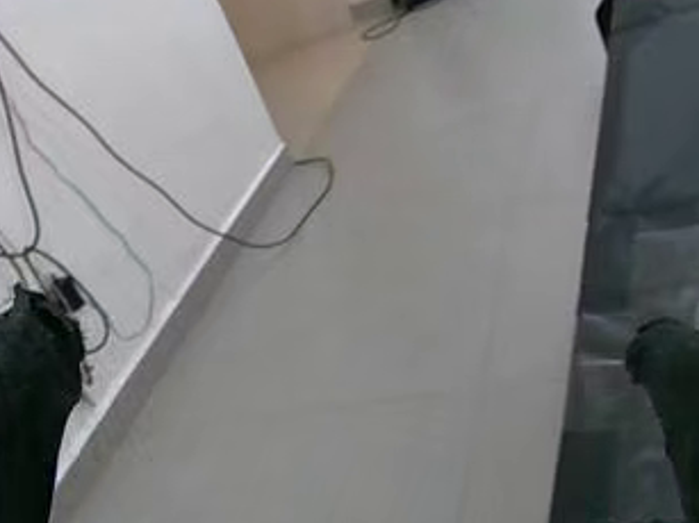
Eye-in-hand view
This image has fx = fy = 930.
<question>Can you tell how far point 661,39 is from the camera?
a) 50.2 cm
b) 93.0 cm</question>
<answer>a</answer>
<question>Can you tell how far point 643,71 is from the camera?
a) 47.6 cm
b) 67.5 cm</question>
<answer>a</answer>
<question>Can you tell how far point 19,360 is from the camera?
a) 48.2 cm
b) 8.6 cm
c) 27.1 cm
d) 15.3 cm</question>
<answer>b</answer>
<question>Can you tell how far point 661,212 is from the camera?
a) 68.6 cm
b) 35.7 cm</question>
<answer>b</answer>
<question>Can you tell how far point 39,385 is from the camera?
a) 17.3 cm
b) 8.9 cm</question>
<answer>b</answer>
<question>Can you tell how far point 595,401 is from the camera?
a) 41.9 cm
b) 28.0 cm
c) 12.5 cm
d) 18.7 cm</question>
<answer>b</answer>
